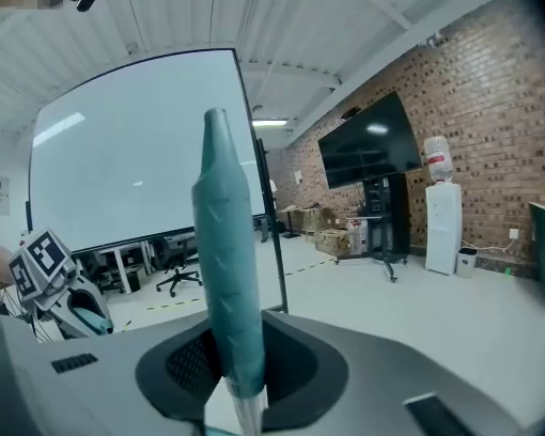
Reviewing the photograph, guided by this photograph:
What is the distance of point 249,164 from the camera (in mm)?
625

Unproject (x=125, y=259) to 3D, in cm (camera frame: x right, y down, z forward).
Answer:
(-306.2, 83.9, 247.6)

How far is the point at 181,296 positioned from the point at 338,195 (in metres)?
2.99

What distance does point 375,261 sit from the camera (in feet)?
6.10

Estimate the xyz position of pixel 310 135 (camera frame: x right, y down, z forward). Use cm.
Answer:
(84.7, -177.5, 331.4)

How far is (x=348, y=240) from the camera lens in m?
2.25

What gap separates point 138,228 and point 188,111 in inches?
19.97

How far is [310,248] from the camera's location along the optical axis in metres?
2.90

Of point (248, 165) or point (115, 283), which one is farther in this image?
point (115, 283)

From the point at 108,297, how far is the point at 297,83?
4.44m

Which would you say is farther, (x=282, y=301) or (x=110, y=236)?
(x=282, y=301)

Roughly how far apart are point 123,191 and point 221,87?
1.974 ft

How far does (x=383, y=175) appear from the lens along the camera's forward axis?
1458 mm

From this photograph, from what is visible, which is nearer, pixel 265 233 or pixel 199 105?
pixel 199 105

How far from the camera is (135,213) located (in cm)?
47.3

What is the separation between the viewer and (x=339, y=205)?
9.815 feet

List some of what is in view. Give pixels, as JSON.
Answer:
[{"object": "broom grip", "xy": [227, 259]}]

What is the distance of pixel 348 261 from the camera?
2.03 metres
